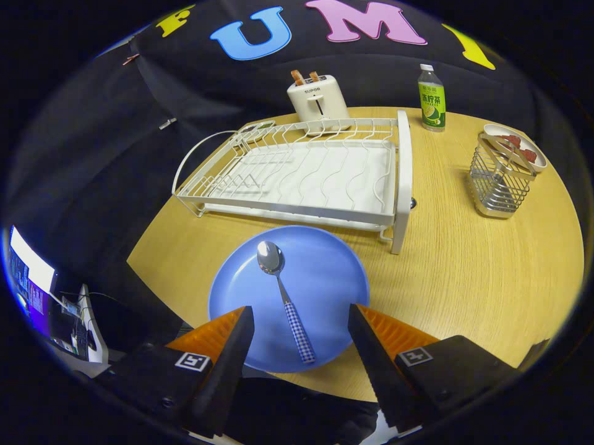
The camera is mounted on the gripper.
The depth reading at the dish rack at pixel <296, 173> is 37.2 cm.
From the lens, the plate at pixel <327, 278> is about 21.4 cm away.
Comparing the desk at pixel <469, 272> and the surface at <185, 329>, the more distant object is the surface at <185, 329>.
